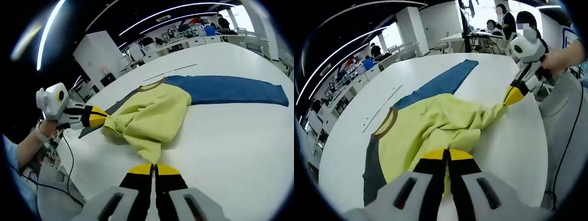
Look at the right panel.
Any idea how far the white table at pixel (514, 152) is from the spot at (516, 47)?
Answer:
about 22.7cm
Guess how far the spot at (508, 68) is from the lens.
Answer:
about 36.7cm
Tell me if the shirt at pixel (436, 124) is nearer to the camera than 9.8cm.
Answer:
no
